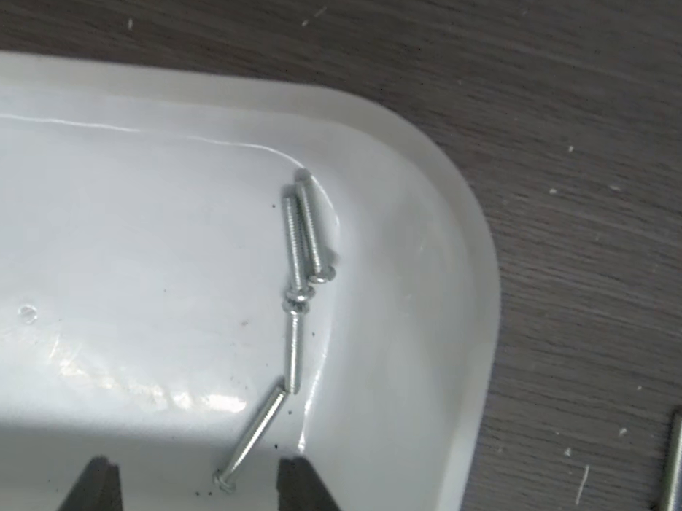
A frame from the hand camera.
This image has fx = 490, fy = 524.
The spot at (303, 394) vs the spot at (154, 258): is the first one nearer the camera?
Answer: No.
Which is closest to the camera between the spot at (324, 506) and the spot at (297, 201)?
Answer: spot at (324, 506)
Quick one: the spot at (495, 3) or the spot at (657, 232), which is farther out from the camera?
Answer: spot at (657, 232)
